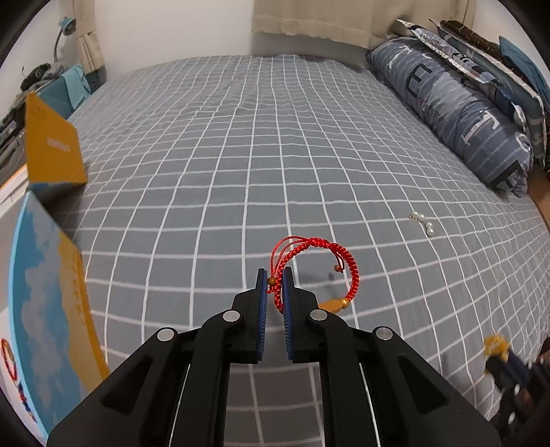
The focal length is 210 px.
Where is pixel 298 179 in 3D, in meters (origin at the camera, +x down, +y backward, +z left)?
(-0.066, -0.296, -0.035)

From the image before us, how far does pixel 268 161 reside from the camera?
32.1cm

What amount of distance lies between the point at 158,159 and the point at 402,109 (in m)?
0.843

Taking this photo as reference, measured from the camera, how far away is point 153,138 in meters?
0.370

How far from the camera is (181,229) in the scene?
226 mm

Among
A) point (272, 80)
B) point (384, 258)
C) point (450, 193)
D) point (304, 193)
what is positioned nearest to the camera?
point (384, 258)

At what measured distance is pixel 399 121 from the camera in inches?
20.99

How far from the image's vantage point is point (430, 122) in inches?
21.22

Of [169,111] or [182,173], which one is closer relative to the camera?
[182,173]

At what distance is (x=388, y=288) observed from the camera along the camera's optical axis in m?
0.194

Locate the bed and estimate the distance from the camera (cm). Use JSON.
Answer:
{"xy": [241, 155], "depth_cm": 33.0}

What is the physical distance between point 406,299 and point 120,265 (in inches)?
12.47

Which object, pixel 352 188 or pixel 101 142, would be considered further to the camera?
pixel 101 142

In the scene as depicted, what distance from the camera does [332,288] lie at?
0.193m

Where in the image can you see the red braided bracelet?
(320, 256)

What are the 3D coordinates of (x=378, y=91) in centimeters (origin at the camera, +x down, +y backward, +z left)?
(-55.4, -66.7, -43.3)

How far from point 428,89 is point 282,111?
0.554 metres

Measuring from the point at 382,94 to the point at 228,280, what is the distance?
901mm

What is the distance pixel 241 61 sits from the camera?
0.715 meters
